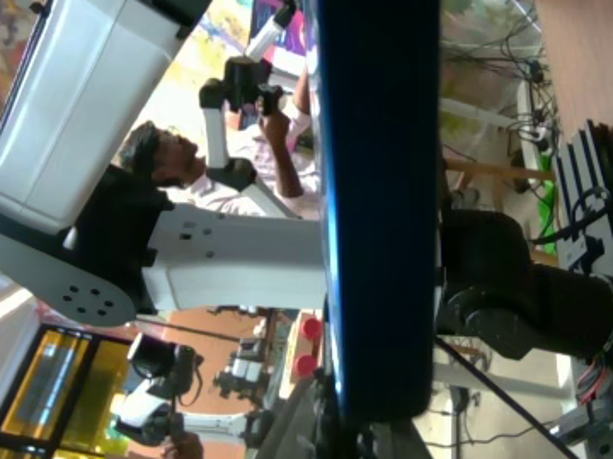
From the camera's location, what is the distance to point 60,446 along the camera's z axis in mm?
3945

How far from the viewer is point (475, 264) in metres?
0.355

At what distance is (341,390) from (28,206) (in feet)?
1.029

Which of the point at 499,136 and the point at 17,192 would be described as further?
the point at 499,136

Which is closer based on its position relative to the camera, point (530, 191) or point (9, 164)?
point (9, 164)

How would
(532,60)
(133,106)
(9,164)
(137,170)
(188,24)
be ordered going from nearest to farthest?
1. (188,24)
2. (133,106)
3. (9,164)
4. (137,170)
5. (532,60)

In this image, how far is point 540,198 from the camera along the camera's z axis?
2140 millimetres

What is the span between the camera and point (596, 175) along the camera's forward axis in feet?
1.523

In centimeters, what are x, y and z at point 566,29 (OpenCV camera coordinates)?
(30.9, -23.8, 62.3)

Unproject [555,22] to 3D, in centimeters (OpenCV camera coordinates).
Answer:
(31.1, -25.7, 65.2)

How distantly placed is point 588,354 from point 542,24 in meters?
0.482

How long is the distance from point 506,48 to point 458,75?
251mm

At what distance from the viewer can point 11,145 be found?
306mm

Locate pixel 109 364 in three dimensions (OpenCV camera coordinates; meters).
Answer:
(-1.428, 0.987, 4.215)

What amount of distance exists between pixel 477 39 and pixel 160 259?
8.131 ft

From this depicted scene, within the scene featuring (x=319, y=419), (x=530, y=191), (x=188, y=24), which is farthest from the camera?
(x=530, y=191)

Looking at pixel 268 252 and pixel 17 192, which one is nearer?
pixel 17 192

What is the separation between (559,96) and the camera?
23.84 inches

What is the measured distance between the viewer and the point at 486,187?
2325mm

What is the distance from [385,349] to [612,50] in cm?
57.5

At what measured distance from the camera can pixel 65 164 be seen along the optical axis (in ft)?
1.020

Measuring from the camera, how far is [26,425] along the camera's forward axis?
3964mm

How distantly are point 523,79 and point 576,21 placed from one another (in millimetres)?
2093
